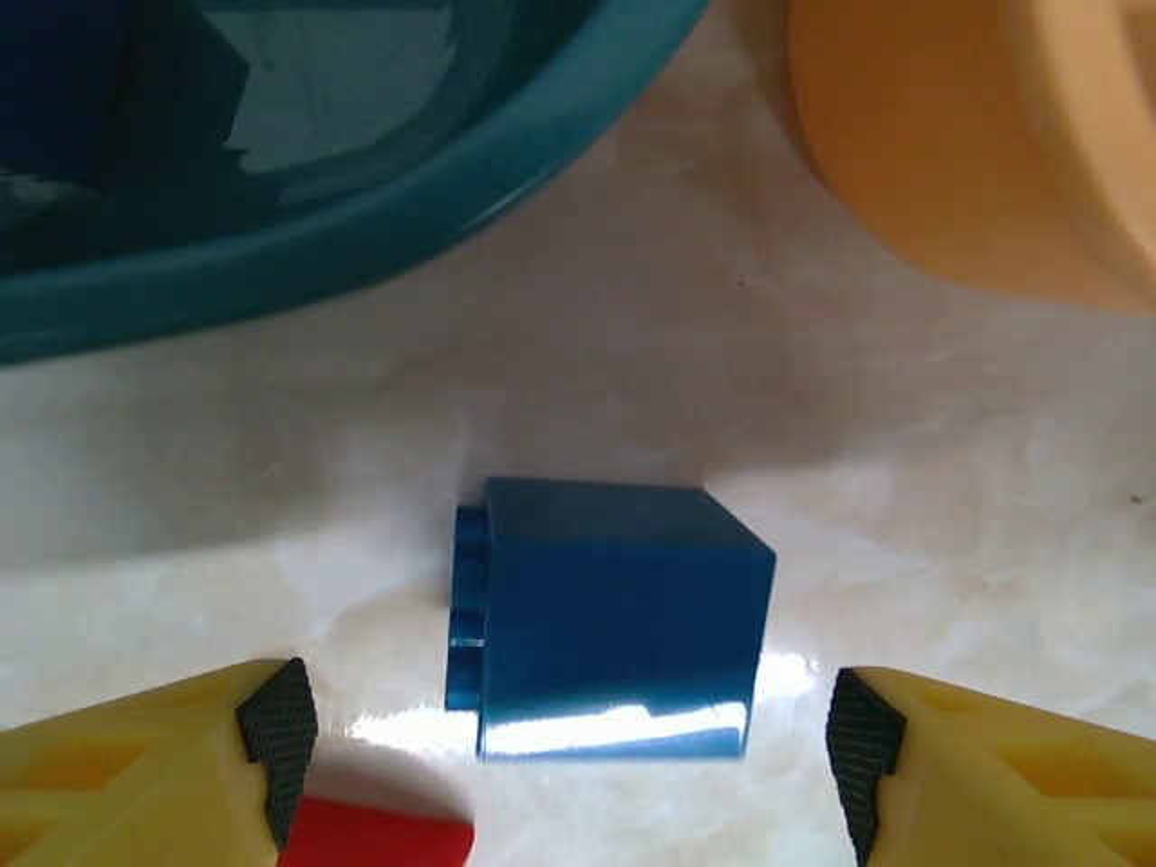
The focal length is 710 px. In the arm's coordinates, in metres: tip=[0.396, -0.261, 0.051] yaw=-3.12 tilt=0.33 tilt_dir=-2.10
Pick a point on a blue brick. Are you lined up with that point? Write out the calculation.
Blue brick: pixel (605, 615)
Spot straight below the gripper: (570, 695)
Error right in the image: about 0.004 m
Error up in the image: about 0.011 m
Image right, in the arm's axes = (cos(yaw), sin(yaw)) = (cos(-3.12), sin(-3.12)) = (-1.000, -0.022)
Image up, in the arm's axes = (-sin(yaw), cos(yaw)) = (0.022, -1.000)
Move = error right * image right + error up * image up = 0.004 * (-1.000, -0.022) + 0.011 * (0.022, -1.000) = (-0.004, -0.011) m
Target = tip + move = (0.396, -0.261) + (-0.004, -0.011) = (0.392, -0.272) m
Distance to move = sqrt((-0.004)^2 + (-0.011)^2) = 0.012 m
Lined up (within 0.02 m)? 0.012 < 0.02, so yes
